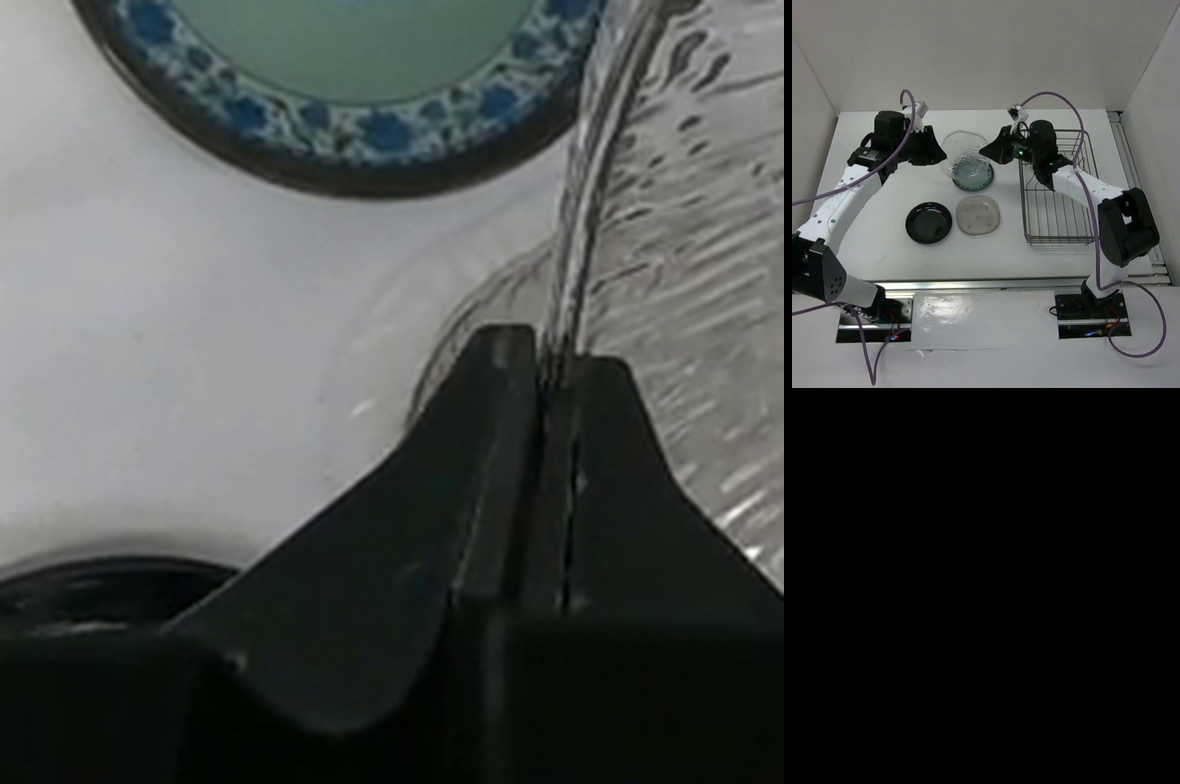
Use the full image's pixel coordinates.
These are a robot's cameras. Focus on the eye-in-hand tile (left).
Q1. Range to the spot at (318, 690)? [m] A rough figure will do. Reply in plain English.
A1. The distance between the lens and the spot at (318, 690) is 0.07 meters.

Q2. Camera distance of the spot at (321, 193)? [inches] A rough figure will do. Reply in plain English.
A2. From where the picture was taken, the spot at (321, 193) is about 14 inches away.

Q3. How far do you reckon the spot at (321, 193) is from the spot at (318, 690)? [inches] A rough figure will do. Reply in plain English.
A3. The spot at (321, 193) and the spot at (318, 690) sit about 12 inches from each other.

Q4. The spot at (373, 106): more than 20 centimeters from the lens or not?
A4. Yep.

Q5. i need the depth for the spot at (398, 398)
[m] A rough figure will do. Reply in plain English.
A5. The camera is separated from the spot at (398, 398) by 0.39 meters.

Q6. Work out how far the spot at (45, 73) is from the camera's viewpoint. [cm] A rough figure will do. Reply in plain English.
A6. Along the camera's viewing axis, the spot at (45, 73) is 36 centimeters out.

